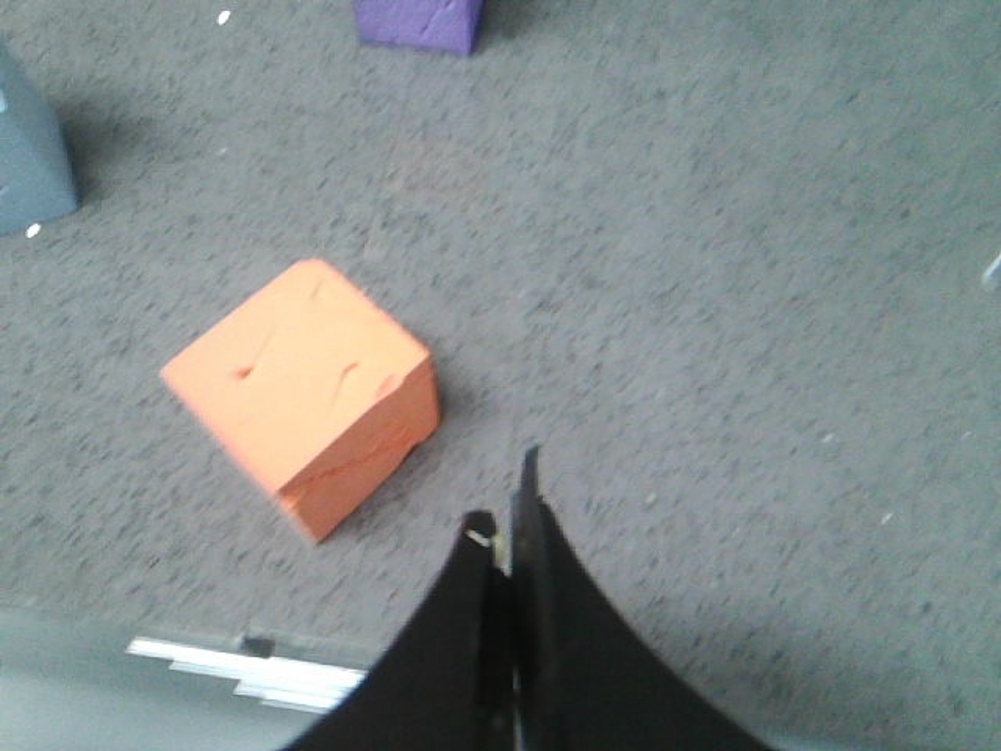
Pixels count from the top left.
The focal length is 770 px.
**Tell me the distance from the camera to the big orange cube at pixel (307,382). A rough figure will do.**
24 cm

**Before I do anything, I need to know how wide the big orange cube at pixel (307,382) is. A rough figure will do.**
8 cm

